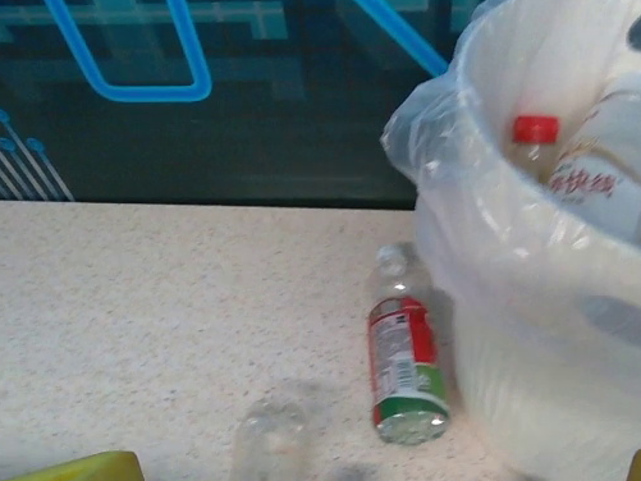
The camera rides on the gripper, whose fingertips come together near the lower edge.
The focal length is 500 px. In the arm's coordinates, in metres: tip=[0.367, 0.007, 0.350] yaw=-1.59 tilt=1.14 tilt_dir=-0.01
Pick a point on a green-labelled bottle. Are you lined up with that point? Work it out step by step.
Green-labelled bottle: at (407, 362)
Where the gripper would land if it went straight down: below the picture
Offset right in the picture ≈ 0.015 m
Offset up in the picture ≈ 0.180 m
Picture right, in the arm's axes = (cos(yaw), sin(yaw)) = (cos(-1.59), sin(-1.59)) = (-0.019, -1.000)
Picture up, in the arm's axes = (-sin(yaw), cos(yaw)) = (1.000, -0.019)
Move = offset right × picture right + offset up × picture up = 0.015 × (-0.019, -1.000) + 0.180 × (1.000, -0.019) = (0.180, -0.018) m
Target = tip + move = (0.367, 0.007) + (0.180, -0.018) = (0.547, -0.011) m
Distance to move = √(0.180² + (-0.018)²) = 0.181 m
Lined up (within 0.02 m)? 0.181 ≥ 0.02, so no
